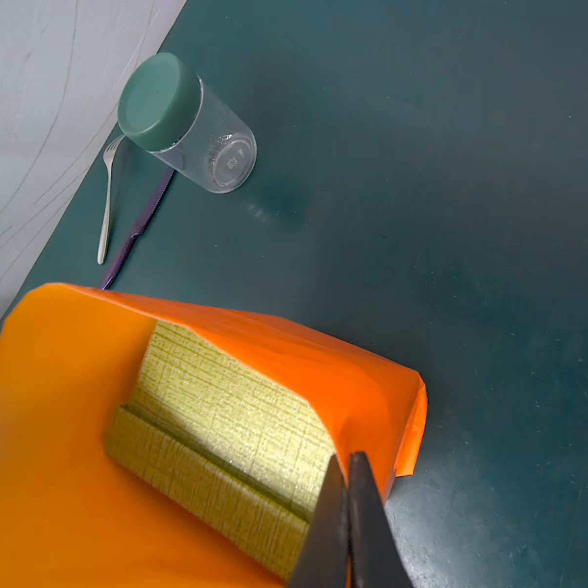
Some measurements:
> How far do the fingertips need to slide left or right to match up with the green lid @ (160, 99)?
16.1cm left.
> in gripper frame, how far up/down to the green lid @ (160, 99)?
9.8cm up.
